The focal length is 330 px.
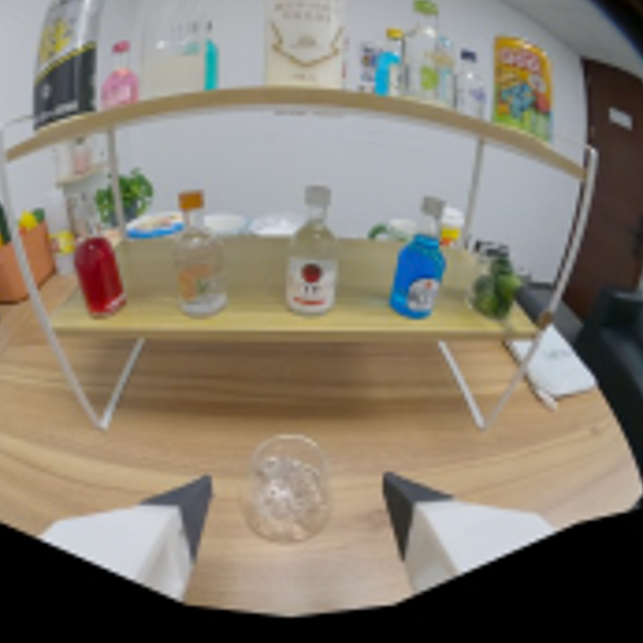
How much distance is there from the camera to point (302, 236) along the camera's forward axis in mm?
229

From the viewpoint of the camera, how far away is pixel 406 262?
0.822 ft

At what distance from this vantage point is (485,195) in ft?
6.656

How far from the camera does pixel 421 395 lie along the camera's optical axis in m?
0.415

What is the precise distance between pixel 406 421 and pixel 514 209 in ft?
8.034

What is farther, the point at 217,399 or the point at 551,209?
the point at 551,209

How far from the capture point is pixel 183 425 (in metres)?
0.341

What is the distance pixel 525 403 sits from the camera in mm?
409

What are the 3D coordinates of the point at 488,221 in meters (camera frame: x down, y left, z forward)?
(-0.756, -1.285, 2.150)

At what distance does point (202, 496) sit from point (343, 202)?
208.3cm

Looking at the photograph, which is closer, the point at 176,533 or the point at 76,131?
the point at 176,533

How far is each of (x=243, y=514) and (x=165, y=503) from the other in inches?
8.30

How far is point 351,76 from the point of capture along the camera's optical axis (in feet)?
4.980

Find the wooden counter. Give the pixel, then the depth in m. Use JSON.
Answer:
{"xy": [61, 447], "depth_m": 0.275}

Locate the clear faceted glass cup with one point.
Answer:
(288, 488)

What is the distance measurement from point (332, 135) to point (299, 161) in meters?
0.267

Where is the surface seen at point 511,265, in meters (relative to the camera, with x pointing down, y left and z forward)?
(-0.051, -0.177, 0.260)

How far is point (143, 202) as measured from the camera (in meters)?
1.208

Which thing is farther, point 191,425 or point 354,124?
point 354,124
